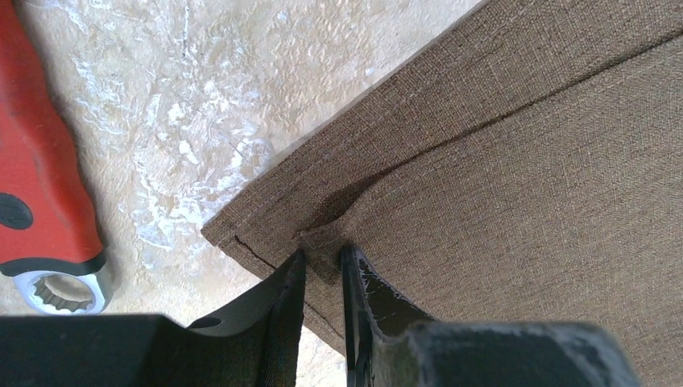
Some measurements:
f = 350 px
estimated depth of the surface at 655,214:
0.156 m
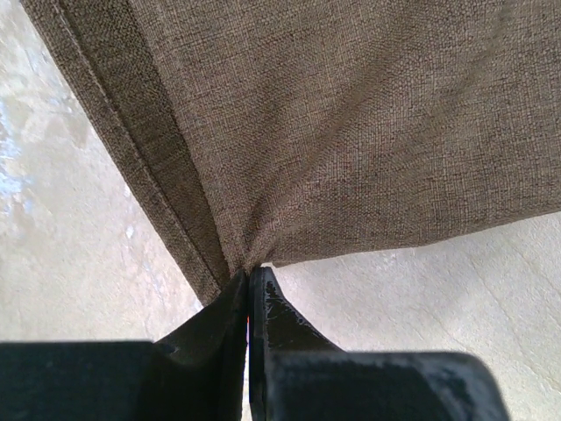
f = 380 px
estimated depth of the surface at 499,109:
0.137 m
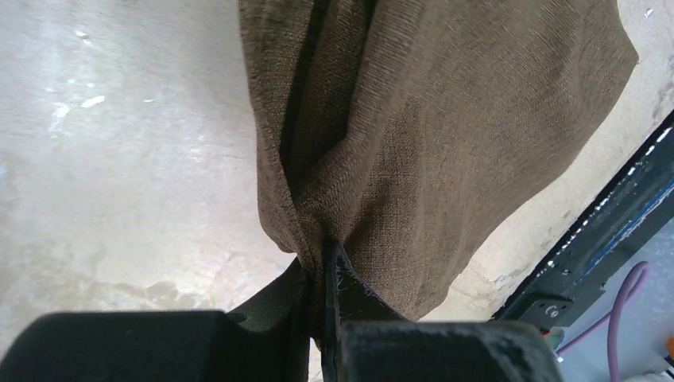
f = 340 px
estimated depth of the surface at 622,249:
0.357 m
